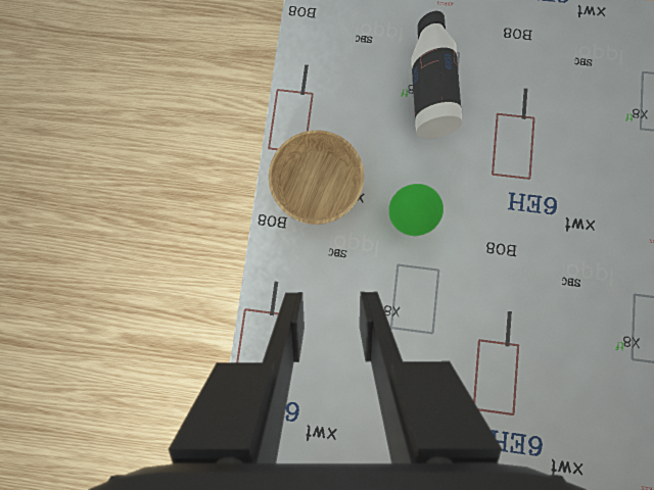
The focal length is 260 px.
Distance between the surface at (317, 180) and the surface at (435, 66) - 0.173 m
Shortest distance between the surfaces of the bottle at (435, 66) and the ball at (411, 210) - 0.067 m
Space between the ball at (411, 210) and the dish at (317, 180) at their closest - 0.034 m
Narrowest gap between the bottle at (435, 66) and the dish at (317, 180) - 0.077 m
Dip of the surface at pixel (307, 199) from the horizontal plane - 0°
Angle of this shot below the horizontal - 85°
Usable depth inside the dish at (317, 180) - 0.029 m
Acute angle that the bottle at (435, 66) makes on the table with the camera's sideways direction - 88°
